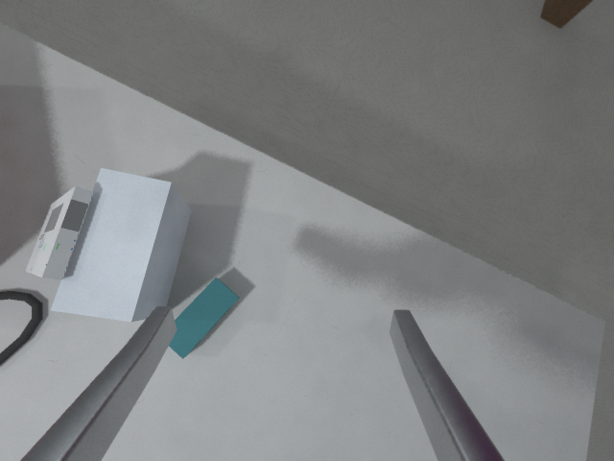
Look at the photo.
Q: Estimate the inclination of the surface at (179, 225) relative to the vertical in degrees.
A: 0
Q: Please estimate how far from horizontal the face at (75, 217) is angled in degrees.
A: 38
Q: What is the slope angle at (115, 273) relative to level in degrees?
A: 0
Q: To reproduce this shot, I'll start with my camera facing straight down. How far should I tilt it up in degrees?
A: 16
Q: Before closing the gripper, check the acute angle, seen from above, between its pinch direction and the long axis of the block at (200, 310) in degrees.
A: 50
